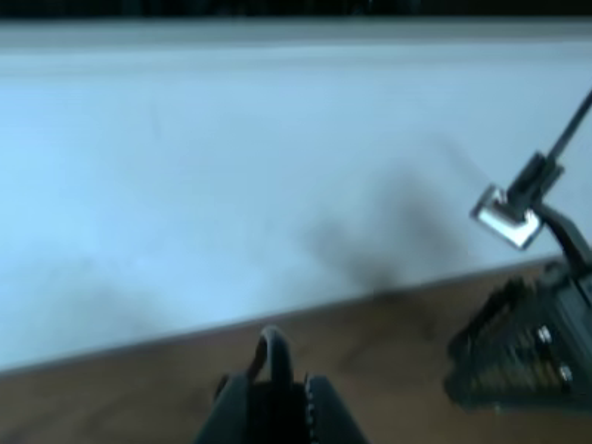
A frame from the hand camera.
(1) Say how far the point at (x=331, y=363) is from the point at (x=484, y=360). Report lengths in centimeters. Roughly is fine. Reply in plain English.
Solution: In the real scene, the point at (x=331, y=363) and the point at (x=484, y=360) are separated by 38 centimeters, point to point.
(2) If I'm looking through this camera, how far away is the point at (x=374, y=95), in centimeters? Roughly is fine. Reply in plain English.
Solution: From where the picture was taken, the point at (x=374, y=95) is about 51 centimeters away.
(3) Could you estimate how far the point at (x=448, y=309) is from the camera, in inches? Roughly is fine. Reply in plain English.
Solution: Seen from the camera, the point at (x=448, y=309) lies at a depth of 28 inches.
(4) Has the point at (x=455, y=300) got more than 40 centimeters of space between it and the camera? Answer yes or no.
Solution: Yes.
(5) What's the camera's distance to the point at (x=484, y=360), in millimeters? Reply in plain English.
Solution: The point at (x=484, y=360) lies at roughly 264 millimeters from the camera.
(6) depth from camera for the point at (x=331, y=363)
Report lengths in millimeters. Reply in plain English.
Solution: Looking through the camera, the point at (x=331, y=363) is about 620 millimeters away.
